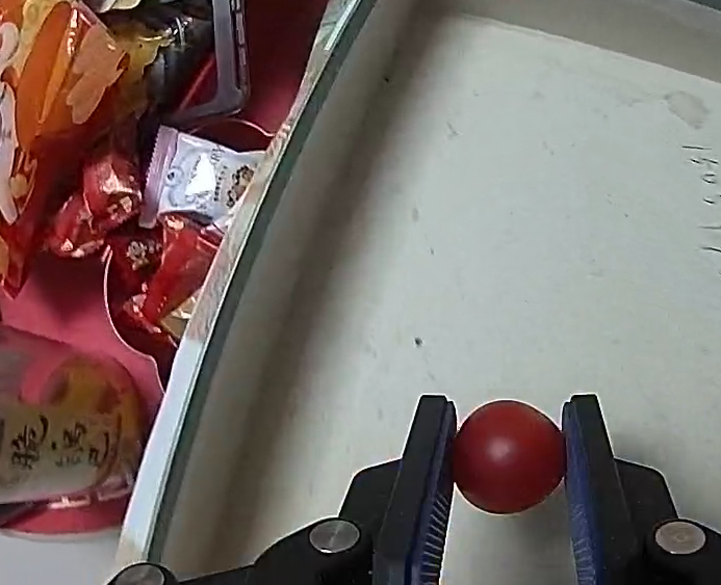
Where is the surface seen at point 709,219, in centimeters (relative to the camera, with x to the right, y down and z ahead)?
(9.3, -1.9, 15.3)

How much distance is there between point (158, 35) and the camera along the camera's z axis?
359 mm

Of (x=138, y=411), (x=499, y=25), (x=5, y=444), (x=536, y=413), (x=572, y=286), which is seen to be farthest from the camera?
(x=138, y=411)

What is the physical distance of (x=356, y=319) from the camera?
6.58 inches

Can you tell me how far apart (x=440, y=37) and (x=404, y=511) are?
0.14 metres

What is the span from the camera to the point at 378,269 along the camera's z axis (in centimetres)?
16.9

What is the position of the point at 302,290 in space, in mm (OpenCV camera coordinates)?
(-15, 0, 169)

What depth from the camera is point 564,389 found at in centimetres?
15.2

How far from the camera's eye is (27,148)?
1.066 feet

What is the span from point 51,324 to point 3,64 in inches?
6.76

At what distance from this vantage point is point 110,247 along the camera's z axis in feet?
1.16

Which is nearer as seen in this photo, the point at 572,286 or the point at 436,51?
the point at 572,286

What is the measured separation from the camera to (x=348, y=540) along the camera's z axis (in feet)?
0.27

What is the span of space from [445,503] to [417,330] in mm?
63

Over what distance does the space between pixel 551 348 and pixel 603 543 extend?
8.2 cm

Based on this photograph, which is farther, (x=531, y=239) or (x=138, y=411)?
(x=138, y=411)

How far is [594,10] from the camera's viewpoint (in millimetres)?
162
